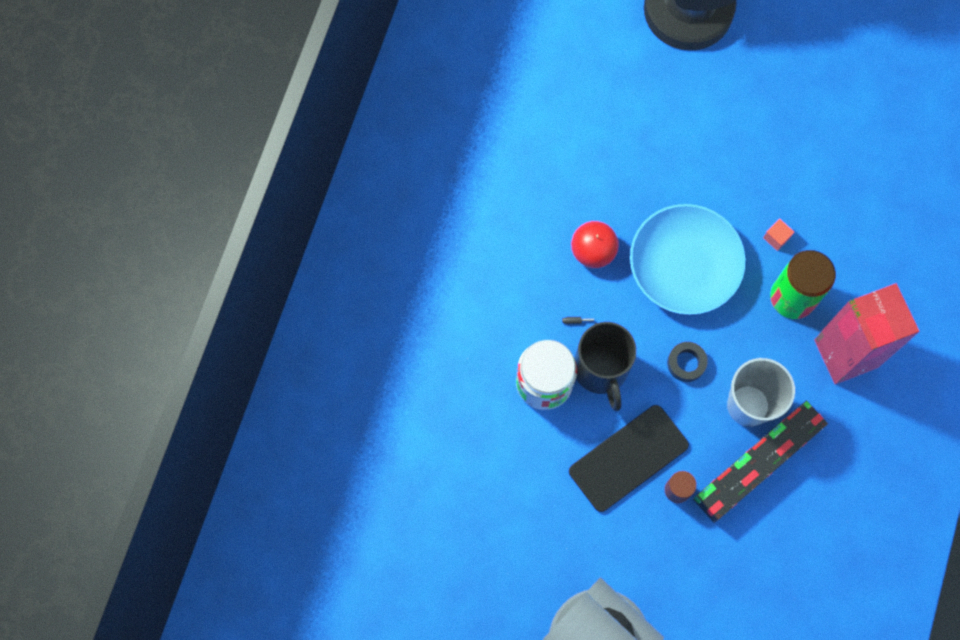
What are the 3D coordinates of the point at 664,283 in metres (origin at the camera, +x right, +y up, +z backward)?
(0.261, 0.052, -2.146)

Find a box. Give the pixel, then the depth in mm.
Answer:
(760, 461), 2047 mm

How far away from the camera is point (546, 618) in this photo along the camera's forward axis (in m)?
2.025

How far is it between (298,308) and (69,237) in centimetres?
96.0

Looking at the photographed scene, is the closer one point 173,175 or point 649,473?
point 649,473

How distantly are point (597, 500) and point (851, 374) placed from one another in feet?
1.278

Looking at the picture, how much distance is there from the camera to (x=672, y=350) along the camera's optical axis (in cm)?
210.5

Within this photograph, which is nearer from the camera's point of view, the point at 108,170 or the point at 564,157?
the point at 564,157

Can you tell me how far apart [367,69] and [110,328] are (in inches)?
37.29

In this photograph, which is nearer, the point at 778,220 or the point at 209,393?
the point at 209,393

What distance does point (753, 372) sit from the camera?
2.055 meters

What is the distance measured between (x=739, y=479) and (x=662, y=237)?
0.364m

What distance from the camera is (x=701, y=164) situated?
2.198 meters

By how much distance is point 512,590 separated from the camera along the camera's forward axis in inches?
80.09

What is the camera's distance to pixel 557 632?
1559 millimetres

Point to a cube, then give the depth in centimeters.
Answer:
[778, 234], 214.2 centimeters

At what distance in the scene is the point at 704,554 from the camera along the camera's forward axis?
205.0cm

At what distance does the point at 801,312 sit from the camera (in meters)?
2.101

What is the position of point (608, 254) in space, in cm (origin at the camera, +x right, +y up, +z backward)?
(17.9, 9.1, -210.8)
